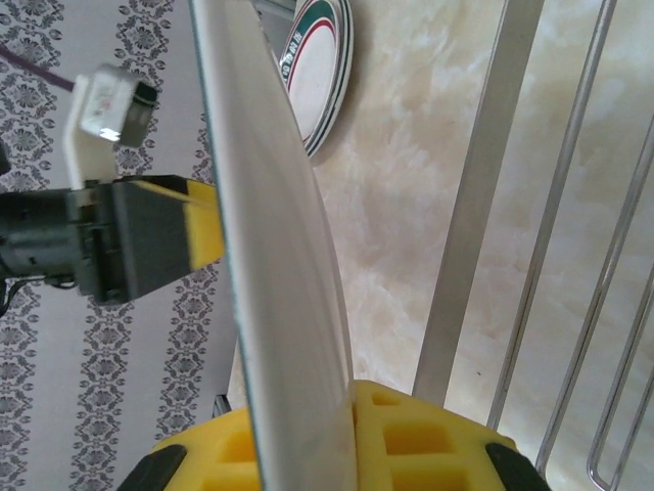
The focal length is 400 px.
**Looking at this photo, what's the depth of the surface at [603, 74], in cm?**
Close to 19.7 cm.

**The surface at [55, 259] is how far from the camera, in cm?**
Roughly 23.8 cm.

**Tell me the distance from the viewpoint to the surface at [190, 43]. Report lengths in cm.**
61.7 cm, roughly.

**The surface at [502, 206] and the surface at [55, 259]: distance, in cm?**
Around 27.0 cm.

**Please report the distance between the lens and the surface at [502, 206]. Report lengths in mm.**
Roughly 243 mm from the viewpoint.

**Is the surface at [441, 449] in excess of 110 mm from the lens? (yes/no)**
No

